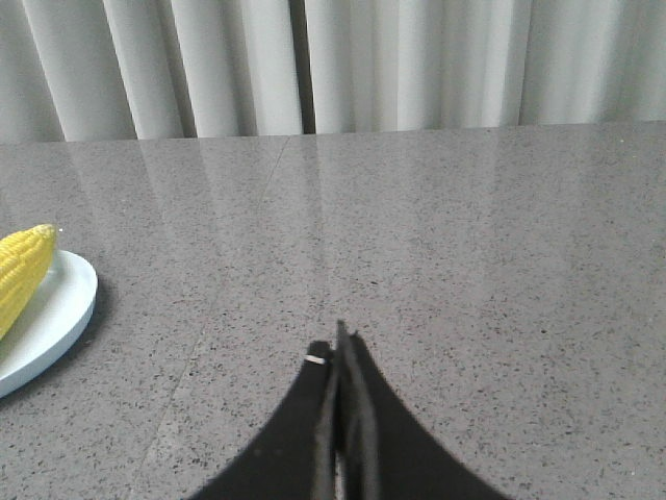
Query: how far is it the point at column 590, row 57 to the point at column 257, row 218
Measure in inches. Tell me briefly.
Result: roughly 18.6 inches
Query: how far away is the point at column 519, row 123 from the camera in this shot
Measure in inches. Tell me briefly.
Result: Roughly 28.8 inches from the viewpoint.
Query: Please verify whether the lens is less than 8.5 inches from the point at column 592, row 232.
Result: no
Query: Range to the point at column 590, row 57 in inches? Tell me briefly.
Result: The depth is 25.7 inches.
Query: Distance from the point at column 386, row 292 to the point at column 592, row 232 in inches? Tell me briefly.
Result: roughly 7.8 inches
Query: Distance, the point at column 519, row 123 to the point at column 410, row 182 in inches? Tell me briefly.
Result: About 10.5 inches, straight-line.
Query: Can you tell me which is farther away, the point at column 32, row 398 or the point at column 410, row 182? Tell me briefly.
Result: The point at column 410, row 182, I'd say.
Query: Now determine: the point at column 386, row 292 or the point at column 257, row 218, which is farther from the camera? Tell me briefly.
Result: The point at column 257, row 218 is further away.
